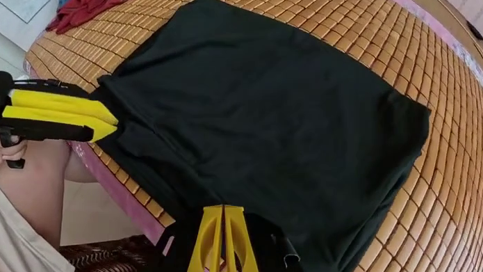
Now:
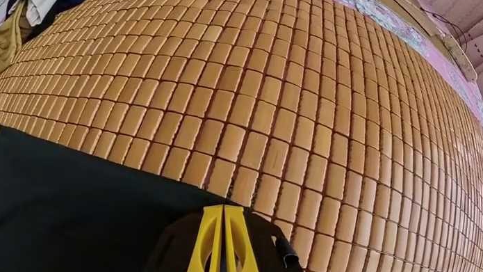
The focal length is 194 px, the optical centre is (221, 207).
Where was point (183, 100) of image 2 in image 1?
[386, 59]
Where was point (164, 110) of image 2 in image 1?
[375, 58]
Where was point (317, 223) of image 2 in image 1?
[447, 157]
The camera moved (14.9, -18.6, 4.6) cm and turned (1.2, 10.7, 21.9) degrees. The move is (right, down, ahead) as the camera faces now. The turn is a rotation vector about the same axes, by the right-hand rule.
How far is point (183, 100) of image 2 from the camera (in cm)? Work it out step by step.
Same point in image 1: (386, 59)
Lens distortion: too large to triangulate
Depth by eye ≈ 16.9 cm
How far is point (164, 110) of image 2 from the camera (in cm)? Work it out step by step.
Same point in image 1: (375, 58)
Lens distortion: too large to triangulate
Depth by eye ≈ 17.0 cm
